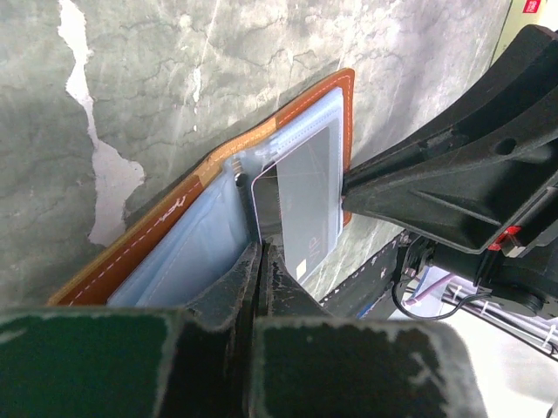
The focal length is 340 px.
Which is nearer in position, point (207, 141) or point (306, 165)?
point (207, 141)

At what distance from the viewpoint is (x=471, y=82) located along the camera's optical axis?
34.9 cm

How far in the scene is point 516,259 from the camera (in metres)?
0.34

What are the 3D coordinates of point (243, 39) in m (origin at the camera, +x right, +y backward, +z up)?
(-0.012, -0.122, 0.062)

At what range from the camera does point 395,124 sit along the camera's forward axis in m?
0.24

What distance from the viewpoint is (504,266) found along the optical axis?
34.6 cm

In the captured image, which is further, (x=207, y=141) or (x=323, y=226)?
(x=323, y=226)

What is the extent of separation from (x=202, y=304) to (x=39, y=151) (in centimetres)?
5.7

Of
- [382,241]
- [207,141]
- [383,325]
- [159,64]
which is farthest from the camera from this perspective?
[382,241]

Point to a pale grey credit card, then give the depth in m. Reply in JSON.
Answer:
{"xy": [301, 196], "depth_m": 0.159}

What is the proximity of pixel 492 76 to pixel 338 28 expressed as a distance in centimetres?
8.4

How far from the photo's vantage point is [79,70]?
87mm

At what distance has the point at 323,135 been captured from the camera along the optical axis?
0.521 ft

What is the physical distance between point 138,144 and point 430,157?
0.15m

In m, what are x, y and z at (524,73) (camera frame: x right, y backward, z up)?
(0.116, -0.160, 0.065)

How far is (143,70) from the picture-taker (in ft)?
0.33

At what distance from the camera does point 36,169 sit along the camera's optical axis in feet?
0.29
